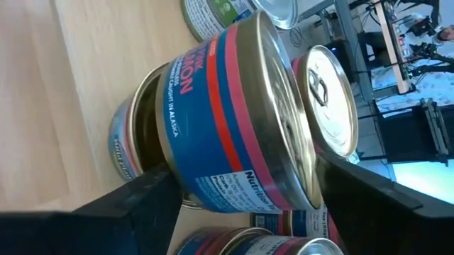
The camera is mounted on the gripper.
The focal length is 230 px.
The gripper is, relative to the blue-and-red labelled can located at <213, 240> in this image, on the right.
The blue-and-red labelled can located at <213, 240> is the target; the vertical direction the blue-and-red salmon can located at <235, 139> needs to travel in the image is down.
